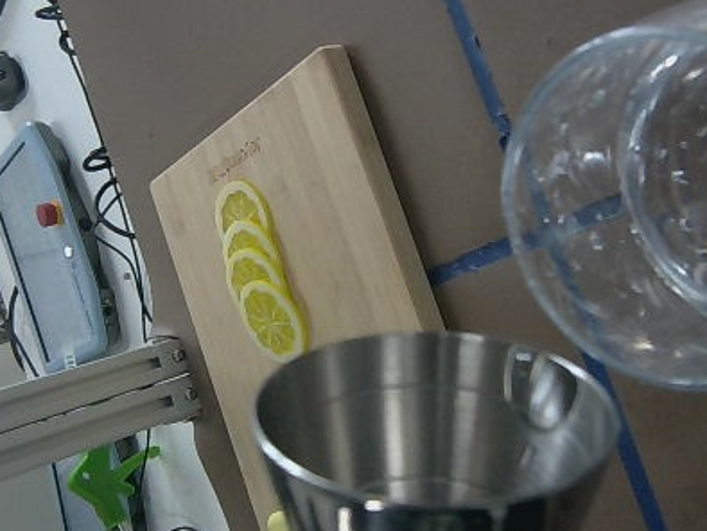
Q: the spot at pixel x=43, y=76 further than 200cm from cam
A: no
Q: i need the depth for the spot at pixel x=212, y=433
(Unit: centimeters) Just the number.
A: 66.6
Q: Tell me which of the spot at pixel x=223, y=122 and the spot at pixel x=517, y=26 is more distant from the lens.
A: spot at pixel x=223, y=122
